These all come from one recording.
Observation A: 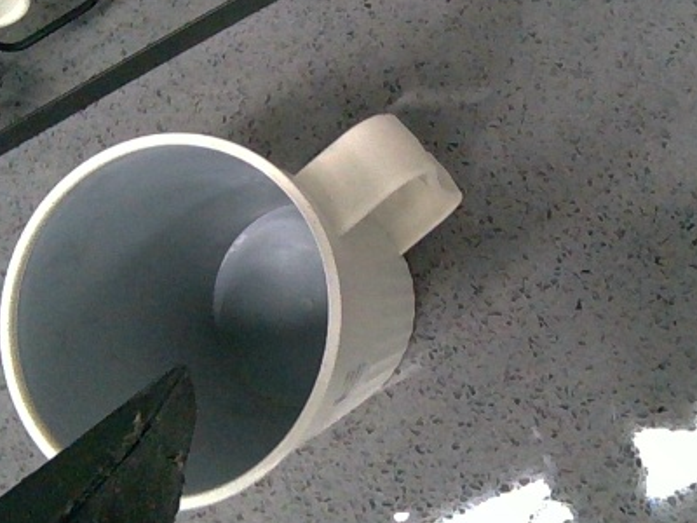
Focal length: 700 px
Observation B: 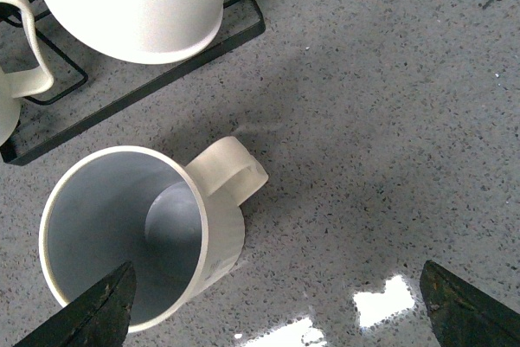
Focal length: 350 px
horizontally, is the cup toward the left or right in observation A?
Left.
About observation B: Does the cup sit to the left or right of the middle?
Left.
